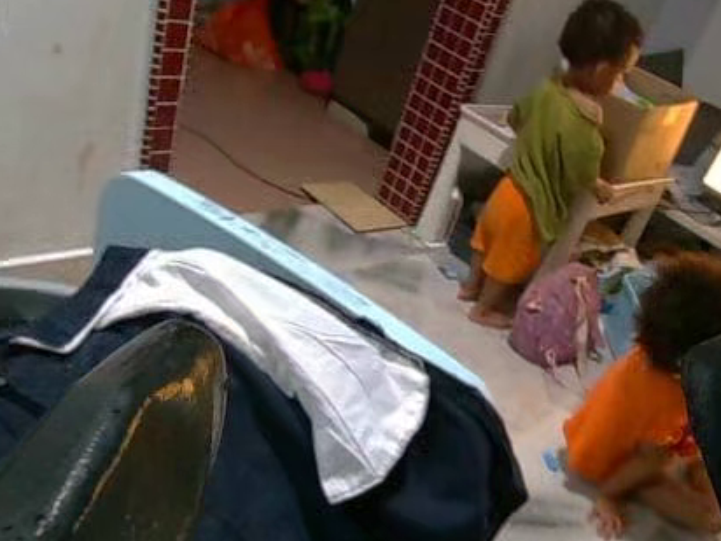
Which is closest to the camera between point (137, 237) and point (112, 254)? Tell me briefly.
point (112, 254)

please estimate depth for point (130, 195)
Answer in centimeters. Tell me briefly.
Roughly 58.7 centimeters.

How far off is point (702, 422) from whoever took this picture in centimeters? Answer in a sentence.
That's 9.2 centimeters.

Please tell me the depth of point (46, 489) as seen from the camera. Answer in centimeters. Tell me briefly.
Approximately 6.1 centimeters.

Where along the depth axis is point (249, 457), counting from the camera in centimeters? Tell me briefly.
Maybe 38.4 centimeters.

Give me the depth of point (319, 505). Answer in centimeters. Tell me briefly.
About 40.1 centimeters.

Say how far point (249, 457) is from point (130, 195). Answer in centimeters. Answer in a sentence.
My estimate is 28.8 centimeters.

